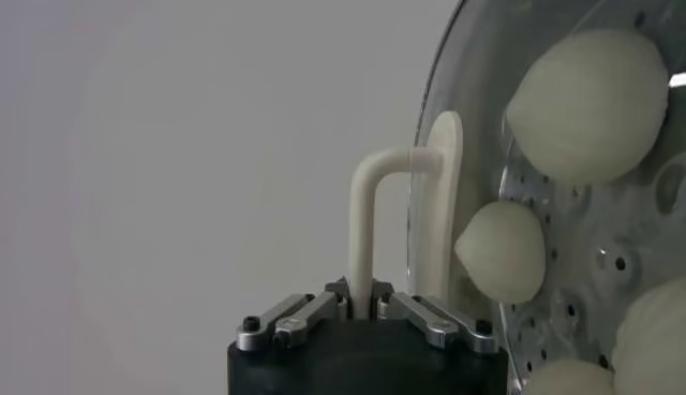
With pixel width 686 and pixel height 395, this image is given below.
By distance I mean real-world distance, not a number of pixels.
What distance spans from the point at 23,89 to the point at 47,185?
0.393ft

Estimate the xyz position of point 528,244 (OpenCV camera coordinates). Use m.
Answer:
(0.129, 0.032, 0.246)

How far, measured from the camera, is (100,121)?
44.4 centimetres

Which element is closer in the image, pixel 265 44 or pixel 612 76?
pixel 612 76

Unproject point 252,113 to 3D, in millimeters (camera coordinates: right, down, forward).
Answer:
(-118, -109, 450)

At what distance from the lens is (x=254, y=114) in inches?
17.72

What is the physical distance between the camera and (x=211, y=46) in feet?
1.433

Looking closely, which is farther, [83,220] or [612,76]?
[83,220]

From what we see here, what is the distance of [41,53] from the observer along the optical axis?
0.430 m

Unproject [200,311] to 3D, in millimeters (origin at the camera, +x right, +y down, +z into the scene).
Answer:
(-199, 156, 487)

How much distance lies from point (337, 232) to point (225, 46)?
0.908 feet

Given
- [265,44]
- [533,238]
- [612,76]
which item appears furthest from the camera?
[265,44]

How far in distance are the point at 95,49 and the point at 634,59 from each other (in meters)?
0.532

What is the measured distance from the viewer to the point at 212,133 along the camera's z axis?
45.1 cm

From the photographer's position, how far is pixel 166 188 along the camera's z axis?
45.8cm

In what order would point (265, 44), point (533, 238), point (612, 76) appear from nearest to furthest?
point (612, 76), point (533, 238), point (265, 44)

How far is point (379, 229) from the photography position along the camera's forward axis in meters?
0.507

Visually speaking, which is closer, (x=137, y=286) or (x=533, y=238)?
(x=533, y=238)

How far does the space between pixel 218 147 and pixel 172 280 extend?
0.192 metres

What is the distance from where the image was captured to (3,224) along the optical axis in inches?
17.86

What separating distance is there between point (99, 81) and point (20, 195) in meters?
0.181

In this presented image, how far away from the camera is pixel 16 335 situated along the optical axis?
47.3 cm

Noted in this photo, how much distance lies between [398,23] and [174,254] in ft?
1.378
